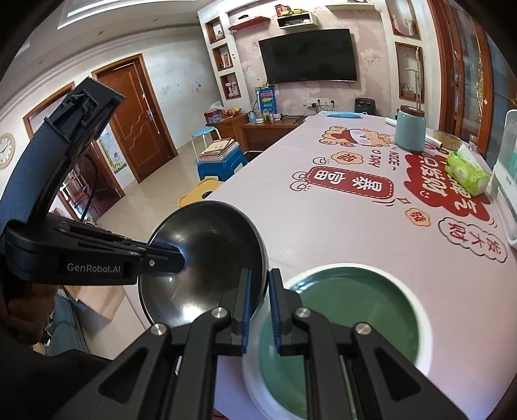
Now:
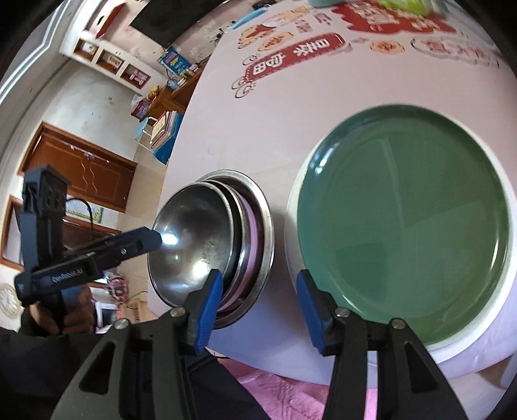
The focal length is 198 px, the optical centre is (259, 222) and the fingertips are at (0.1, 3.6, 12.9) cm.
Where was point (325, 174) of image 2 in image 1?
[301, 295]
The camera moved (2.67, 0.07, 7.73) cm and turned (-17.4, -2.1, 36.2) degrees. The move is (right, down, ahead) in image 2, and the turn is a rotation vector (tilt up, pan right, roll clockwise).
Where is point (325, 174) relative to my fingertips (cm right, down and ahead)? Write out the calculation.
Match in image 1: (301, 295)
Lens distortion: too large to triangulate
Estimated depth ≈ 13.7 cm
Right of the camera ≈ 4.9 cm
Down from the camera ≈ -3.5 cm
From the fingertips = (right, down, depth) − fingertips = (4.9, -3.5, 13.7) − (0.1, 3.6, 12.9) = (4.8, -7.1, 0.8) cm
Between the fingers? no
